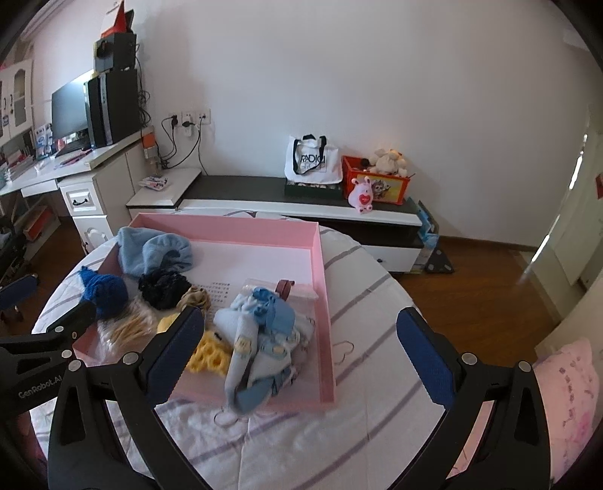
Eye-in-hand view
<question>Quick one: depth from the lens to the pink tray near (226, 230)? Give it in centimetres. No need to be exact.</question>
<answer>34 cm</answer>
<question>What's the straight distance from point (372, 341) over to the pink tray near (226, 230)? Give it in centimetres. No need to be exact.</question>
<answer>25 cm</answer>
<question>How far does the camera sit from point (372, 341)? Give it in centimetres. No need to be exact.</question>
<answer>24 cm</answer>
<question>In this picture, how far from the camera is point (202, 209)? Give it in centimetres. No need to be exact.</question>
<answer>98 cm</answer>
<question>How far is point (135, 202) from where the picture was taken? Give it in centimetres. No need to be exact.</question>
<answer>96 cm</answer>
